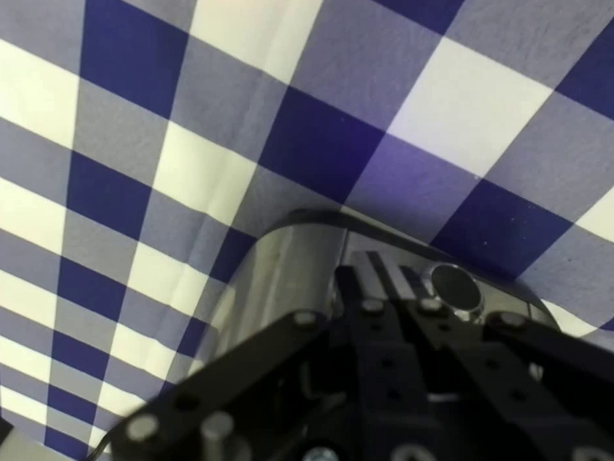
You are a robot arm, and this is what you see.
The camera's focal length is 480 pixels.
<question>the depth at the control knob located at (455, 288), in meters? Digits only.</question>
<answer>0.195</answer>
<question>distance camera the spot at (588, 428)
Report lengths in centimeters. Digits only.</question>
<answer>8.0</answer>
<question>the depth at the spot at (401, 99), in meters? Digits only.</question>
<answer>0.190</answer>
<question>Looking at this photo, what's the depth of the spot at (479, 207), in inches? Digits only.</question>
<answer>8.3</answer>
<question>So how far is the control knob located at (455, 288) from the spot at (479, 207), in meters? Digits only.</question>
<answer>0.040</answer>
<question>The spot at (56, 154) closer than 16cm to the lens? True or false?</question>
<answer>False.</answer>
